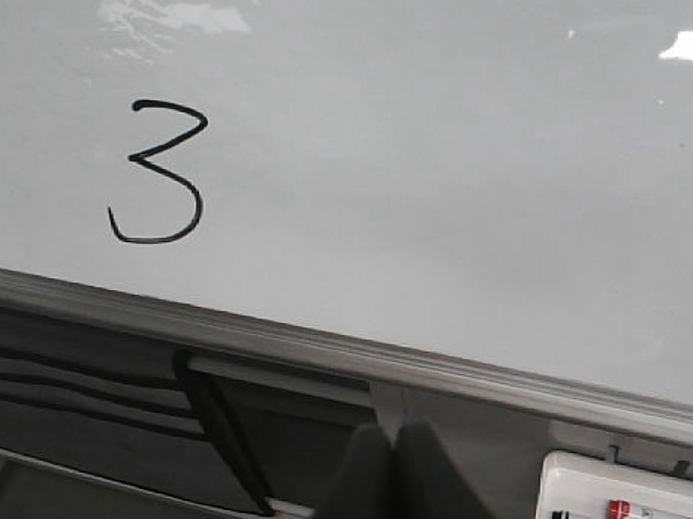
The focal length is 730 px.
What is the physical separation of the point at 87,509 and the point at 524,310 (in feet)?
3.630

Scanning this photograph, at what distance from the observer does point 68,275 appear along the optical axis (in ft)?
1.350

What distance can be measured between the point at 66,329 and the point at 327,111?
0.952 feet

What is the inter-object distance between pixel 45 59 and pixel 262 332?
170 millimetres

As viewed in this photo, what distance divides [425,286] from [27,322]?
324 mm

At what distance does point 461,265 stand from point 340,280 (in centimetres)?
6.1

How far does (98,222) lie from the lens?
0.393 m

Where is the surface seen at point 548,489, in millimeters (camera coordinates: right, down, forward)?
(125, 143, 446)

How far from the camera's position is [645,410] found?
1.051ft

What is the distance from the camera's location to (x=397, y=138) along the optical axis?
323 millimetres

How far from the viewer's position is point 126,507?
1227mm

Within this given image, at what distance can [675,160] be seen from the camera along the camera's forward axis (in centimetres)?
28.6

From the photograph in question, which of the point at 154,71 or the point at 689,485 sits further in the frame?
the point at 689,485

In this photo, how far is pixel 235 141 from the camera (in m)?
0.351

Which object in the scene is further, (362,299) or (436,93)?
(362,299)

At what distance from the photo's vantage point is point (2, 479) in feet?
4.223

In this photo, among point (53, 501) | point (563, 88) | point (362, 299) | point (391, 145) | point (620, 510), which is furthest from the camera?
point (53, 501)

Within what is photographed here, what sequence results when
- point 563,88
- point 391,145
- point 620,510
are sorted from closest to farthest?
point 563,88
point 391,145
point 620,510

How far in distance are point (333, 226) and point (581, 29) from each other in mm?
138

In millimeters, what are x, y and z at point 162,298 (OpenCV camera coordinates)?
(-97, 21, 394)

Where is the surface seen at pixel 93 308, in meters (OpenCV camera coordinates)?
(-0.137, 0.027, 0.410)

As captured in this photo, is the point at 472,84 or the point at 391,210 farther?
the point at 391,210

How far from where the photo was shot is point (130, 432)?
2.068ft
